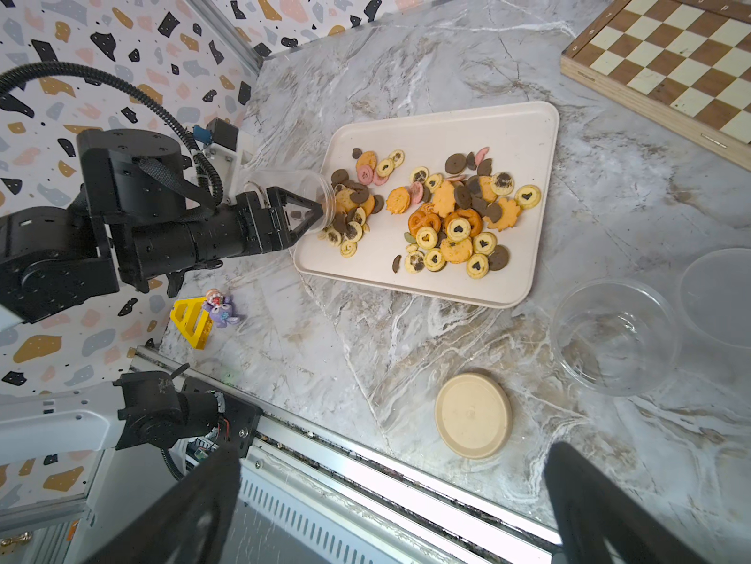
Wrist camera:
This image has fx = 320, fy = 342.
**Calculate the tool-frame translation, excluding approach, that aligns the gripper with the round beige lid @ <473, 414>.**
84mm to the right, then 185mm down

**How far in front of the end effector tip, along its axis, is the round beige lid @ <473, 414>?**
~182mm

